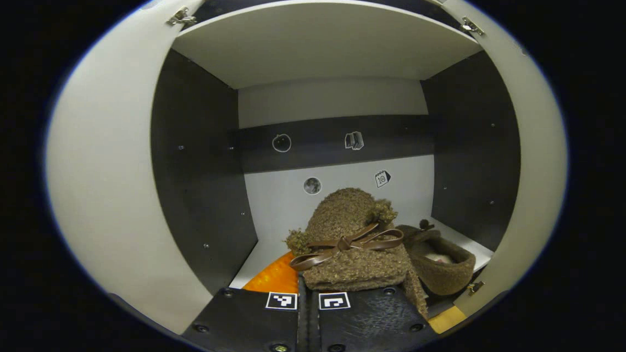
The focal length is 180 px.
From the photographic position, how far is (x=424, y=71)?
10.59 inches

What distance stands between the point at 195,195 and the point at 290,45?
0.281 meters

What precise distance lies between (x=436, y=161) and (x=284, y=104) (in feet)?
1.287

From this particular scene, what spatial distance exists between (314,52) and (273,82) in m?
0.144

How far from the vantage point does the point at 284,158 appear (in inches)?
14.31

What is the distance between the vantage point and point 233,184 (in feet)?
1.039

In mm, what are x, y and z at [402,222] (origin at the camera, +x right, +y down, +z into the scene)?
(223, 135, 388)

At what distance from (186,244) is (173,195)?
6.3 centimetres

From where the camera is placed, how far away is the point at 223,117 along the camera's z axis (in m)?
0.282

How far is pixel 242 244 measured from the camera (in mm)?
312

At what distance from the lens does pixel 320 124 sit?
35.3 cm

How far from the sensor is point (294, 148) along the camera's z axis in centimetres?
36.0

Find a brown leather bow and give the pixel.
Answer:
(350, 242)

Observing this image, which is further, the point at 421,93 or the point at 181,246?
the point at 421,93

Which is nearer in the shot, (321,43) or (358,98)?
(321,43)

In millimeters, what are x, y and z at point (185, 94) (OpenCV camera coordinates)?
(-168, -120, 161)

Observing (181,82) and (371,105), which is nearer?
(181,82)

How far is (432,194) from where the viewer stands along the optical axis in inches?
14.99
